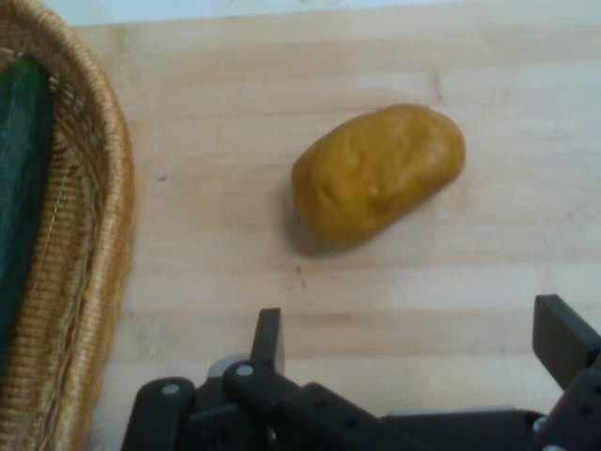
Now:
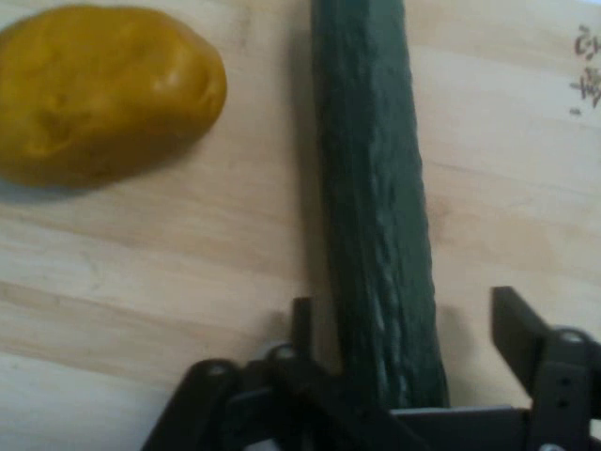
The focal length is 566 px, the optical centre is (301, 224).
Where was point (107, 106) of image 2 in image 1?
[408, 183]
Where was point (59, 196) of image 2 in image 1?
[355, 245]
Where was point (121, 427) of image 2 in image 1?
[456, 389]
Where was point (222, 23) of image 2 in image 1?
[419, 87]
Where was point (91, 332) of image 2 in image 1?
[412, 332]
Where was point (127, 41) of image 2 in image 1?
[404, 135]
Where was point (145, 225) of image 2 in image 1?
[419, 251]
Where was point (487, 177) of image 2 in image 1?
out of view
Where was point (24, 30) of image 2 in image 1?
[335, 145]
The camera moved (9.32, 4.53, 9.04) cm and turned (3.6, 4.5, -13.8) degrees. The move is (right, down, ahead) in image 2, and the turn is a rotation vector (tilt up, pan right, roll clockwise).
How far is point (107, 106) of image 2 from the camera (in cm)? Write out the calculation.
In image 1: (408, 183)
Lens distortion: small
Without the rotation = (408, 183) rotated by (-3.6, -4.5, 13.8) degrees = (365, 240)
Shift in x = 365 - 107 = 258 px
Pixels from centre = 365 - 301 = 64 px
Depth = (focal length * move right - pixels from centre * move ahead) / shift = (566 * 9.32 - 64 * 9.04) / 258 = (5275.12 - 578.56) / 258 = 4696.56 / 258 = 18.2 cm
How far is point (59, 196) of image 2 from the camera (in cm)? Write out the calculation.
In image 1: (355, 245)
Lens distortion: small
Without the rotation = (355, 245) rotated by (-3.6, -4.5, 13.8) degrees = (300, 287)
Shift in x = 300 - 59 = 241 px
Pixels from centre = 300 - 301 = -1 px
Depth = (focal length * move right - pixels from centre * move ahead) / shift = (566 * 9.32 - (-1) * 9.04) / 241 = (5275.12 - (-9.04)) / 241 = 5284.16 / 241 = 21.9 cm
